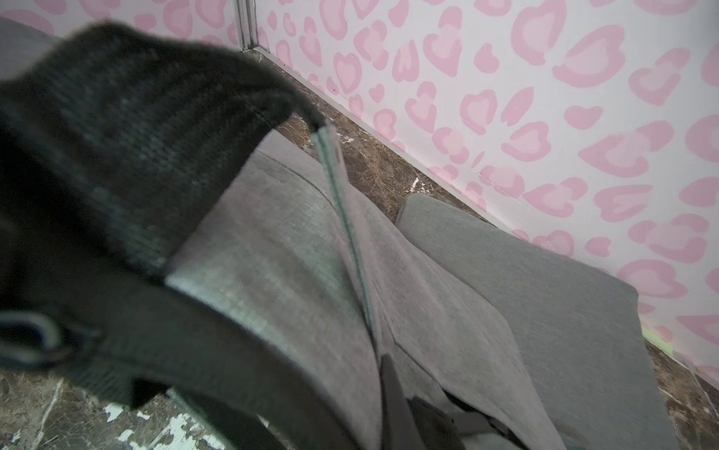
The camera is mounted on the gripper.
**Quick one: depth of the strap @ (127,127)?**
I'd estimate 4.7cm.

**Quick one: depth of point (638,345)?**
I'd estimate 35.8cm.

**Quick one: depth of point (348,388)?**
I'd estimate 6.1cm.

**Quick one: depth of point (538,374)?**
I'd estimate 31.0cm.

